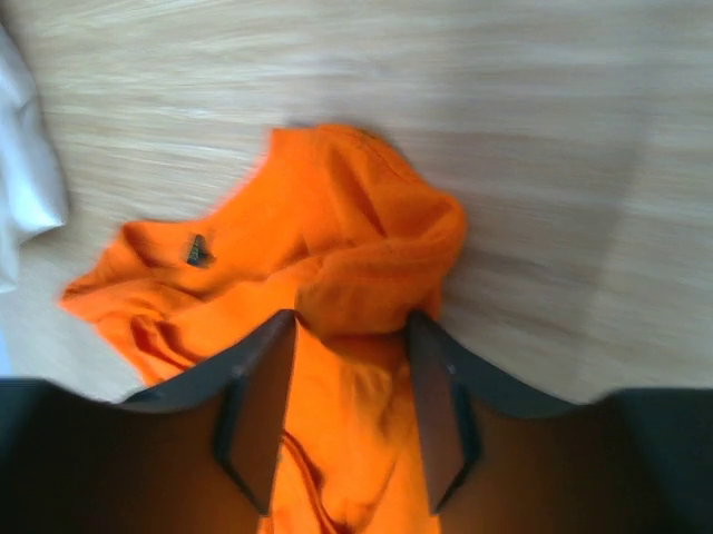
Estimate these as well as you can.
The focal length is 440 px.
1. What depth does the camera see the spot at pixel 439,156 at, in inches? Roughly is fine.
5 in.
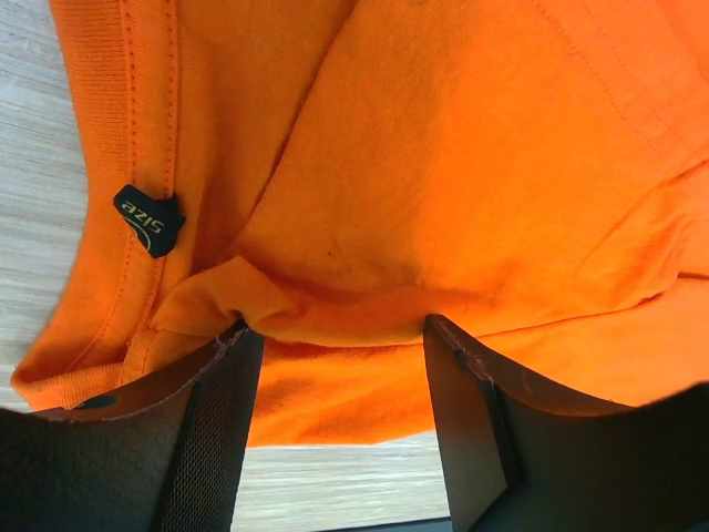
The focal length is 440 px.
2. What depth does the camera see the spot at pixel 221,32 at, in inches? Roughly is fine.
4 in.
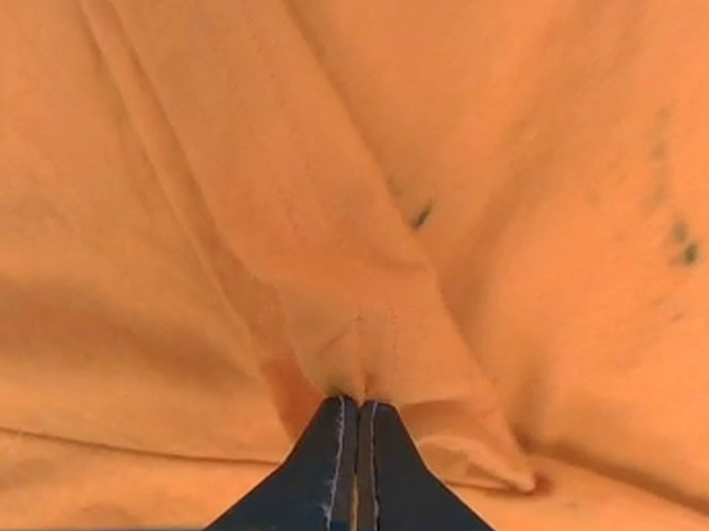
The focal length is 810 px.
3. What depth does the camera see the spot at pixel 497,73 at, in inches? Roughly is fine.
6 in.
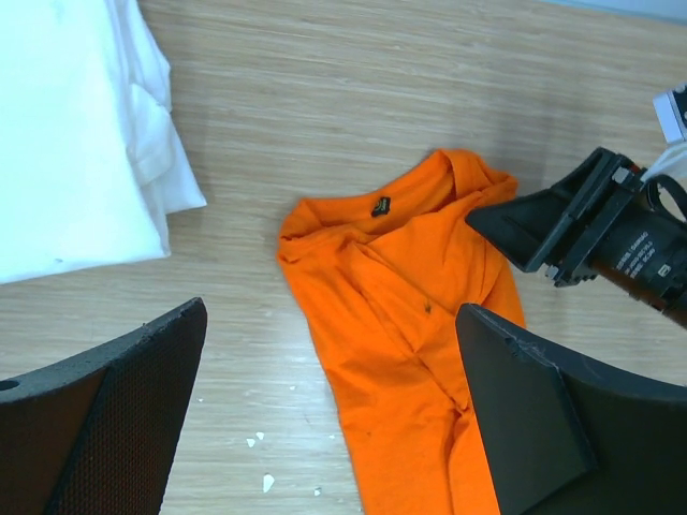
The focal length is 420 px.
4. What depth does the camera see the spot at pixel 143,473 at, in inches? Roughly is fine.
4 in.
